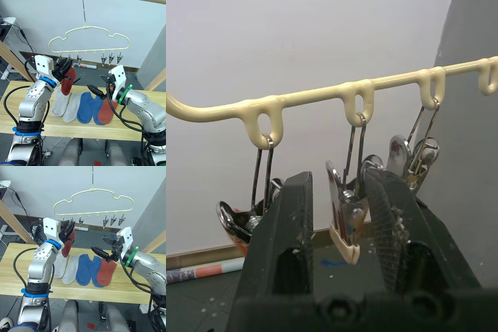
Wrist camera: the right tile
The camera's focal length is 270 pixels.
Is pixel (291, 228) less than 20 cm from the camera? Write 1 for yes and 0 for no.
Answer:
1
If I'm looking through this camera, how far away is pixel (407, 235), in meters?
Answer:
0.067 m
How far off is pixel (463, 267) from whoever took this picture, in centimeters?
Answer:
6.3 cm
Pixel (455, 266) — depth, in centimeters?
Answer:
6.3 cm
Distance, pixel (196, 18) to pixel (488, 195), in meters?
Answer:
0.886 m
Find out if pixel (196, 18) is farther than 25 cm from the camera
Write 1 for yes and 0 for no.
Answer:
1
